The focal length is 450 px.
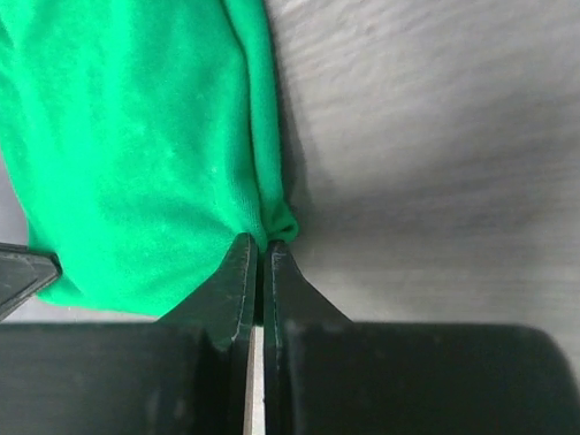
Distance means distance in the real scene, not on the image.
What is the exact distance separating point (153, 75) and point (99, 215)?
8.2 cm

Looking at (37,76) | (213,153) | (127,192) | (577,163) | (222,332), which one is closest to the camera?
(222,332)

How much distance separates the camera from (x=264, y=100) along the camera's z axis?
141 mm

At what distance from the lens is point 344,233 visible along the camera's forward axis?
0.467ft

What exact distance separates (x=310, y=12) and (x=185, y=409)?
0.117m

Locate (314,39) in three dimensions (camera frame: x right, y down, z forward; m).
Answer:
(0.007, -0.051, 0.128)

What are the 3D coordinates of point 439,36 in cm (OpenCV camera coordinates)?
(3.6, -4.4, 10.7)

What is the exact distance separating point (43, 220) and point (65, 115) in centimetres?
7.8

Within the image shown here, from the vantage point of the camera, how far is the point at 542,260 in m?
0.109

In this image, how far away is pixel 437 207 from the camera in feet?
0.397

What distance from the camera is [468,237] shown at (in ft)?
0.389

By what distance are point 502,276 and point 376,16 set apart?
74 mm

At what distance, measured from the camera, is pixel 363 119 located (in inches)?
4.98

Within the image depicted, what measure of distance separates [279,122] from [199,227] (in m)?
0.053

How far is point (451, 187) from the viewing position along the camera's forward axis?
0.384 ft

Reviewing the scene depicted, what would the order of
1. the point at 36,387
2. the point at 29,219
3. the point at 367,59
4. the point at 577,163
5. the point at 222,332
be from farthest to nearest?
the point at 29,219 > the point at 367,59 > the point at 577,163 > the point at 222,332 > the point at 36,387

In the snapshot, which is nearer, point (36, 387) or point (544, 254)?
point (36, 387)

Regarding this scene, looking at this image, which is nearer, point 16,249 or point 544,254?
point 544,254

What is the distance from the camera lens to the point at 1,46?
230 mm

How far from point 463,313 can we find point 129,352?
11.1 centimetres

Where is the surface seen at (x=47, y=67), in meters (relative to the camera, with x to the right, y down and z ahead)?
(-0.117, -0.072, 0.207)

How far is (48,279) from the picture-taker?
10.46 inches

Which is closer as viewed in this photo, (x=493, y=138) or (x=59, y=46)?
(x=493, y=138)
